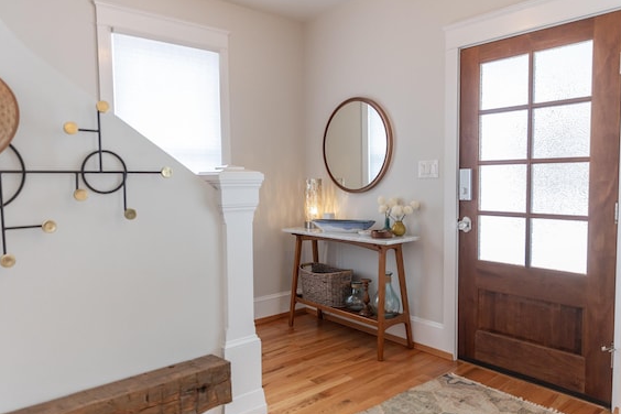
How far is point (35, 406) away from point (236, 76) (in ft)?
8.80

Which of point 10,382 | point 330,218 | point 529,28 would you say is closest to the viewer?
point 10,382

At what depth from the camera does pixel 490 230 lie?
267cm

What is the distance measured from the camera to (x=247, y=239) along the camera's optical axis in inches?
81.7

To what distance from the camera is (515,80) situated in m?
2.52

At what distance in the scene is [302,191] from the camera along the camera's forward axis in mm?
4015

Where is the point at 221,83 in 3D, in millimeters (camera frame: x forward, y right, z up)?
(3474, -684, 956)

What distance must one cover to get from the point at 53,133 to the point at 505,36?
2.33 meters

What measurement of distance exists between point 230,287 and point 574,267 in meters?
1.77

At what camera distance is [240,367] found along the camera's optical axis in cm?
206

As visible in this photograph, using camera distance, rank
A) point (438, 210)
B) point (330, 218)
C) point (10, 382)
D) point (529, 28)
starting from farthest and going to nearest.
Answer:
1. point (330, 218)
2. point (438, 210)
3. point (529, 28)
4. point (10, 382)

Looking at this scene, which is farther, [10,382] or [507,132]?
[507,132]

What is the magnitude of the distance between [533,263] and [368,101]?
1621 mm

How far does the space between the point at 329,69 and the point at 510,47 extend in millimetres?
1555

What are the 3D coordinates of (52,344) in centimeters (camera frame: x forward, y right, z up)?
(157, -91, -48)

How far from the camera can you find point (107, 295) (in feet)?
5.56

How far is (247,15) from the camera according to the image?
141 inches

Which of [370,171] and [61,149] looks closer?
[61,149]

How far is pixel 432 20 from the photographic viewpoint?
2.92 metres

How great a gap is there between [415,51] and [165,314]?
2316mm

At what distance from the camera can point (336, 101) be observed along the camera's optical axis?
12.0 feet

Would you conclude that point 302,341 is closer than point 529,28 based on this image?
No

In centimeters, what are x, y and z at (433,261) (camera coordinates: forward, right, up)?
(297, 82, -36)
